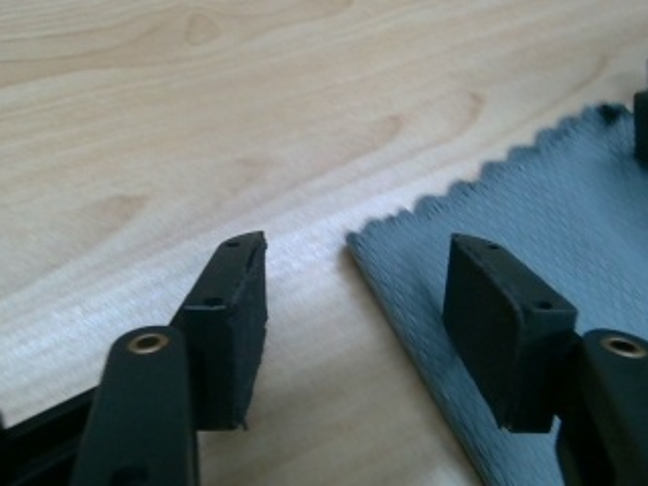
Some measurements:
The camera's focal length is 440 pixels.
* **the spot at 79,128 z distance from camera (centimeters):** 12.4
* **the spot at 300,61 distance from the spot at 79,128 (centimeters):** 7.3
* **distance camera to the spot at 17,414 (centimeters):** 9.2
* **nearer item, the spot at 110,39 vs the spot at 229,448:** spot at 229,448
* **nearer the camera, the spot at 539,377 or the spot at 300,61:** spot at 539,377
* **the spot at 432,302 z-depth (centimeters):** 9.9
